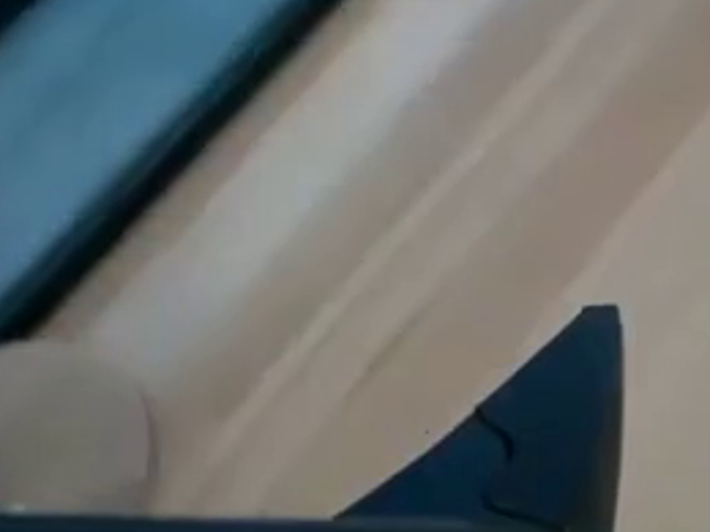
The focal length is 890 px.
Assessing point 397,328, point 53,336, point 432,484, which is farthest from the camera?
point 53,336

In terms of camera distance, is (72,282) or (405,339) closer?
(405,339)

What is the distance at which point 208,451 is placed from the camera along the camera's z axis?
1.328 ft

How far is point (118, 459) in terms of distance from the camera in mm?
412

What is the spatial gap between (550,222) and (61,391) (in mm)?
224

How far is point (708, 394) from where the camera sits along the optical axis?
29.2 cm

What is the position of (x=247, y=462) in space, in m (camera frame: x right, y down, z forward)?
(-0.041, 0.080, 0.391)

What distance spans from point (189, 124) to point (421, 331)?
209 millimetres

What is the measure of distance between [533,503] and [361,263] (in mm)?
350

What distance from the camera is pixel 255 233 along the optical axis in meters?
0.458

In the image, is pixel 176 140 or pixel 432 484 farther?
pixel 176 140

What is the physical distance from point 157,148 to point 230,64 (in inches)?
2.44

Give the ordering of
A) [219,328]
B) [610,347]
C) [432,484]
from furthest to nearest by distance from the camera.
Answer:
[219,328] → [610,347] → [432,484]

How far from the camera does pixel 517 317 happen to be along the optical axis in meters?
0.350

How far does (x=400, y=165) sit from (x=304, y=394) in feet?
0.378

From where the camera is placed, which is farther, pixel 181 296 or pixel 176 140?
pixel 176 140

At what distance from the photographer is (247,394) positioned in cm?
40.9

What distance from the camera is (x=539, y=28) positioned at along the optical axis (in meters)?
0.422

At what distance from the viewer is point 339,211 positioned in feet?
1.424

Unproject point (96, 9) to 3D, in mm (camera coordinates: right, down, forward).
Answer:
(-763, -785, 2877)

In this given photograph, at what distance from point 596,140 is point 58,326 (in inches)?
11.63

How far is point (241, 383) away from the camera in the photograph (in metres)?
0.414

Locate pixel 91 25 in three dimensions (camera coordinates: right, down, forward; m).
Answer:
(-0.765, -0.722, 2.834)
